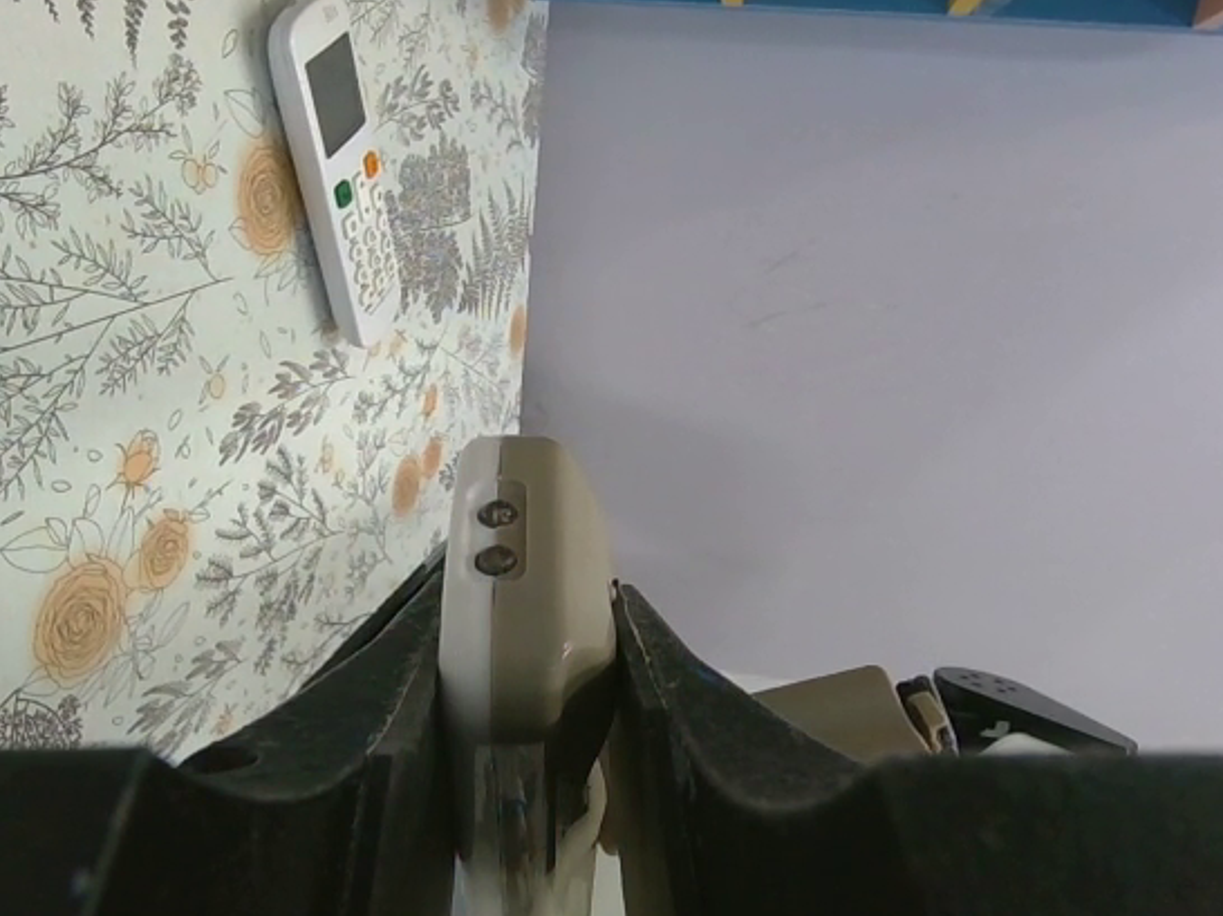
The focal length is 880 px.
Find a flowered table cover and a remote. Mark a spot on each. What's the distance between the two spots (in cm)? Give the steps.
Flowered table cover: pixel (139, 491), depth ≈ 29.8 cm
Remote: pixel (307, 45), depth ≈ 31.4 cm
Difference across the image ≈ 16.9 cm
Depth difference = 31.4 - 29.8 = 1.6 cm
Distance = √(difference across the image² + depth difference²) = √(16.9² + 1.6²) = 17.0 cm
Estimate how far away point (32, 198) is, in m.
0.235
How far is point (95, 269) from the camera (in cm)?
26.2
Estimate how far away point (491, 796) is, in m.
0.115
